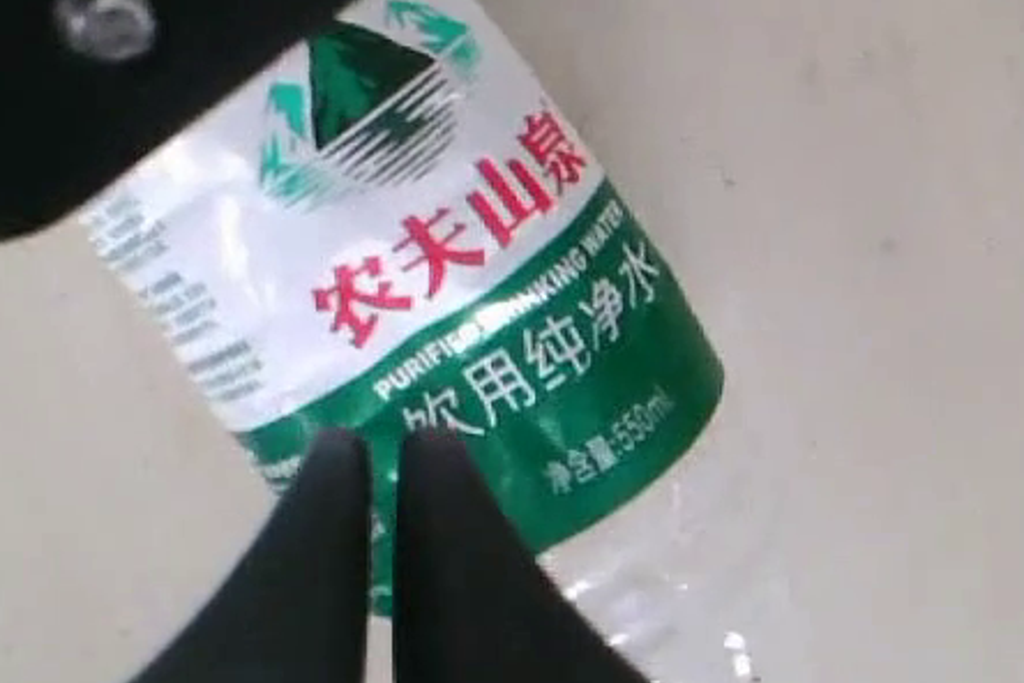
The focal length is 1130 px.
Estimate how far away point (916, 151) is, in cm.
20.6
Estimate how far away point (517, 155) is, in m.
0.17
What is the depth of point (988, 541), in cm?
21.8
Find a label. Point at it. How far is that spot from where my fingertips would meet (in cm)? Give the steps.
Where the fingertips would meet: at (382, 513), depth ~ 12.0 cm
Label: at (384, 245), depth ~ 16.8 cm
Ahead = object depth - fingertip depth = 16.8 - 12.0 = 4.8 cm
Right of the fingertips ~ 0.0 cm
Down from the fingertips ~ -2.7 cm
Straight-line distance = sqrt(ahead**2 + right**2 + down**2) = sqrt(4.8**2 + 0.0**2 + (-2.7)**2) = 5.5 cm
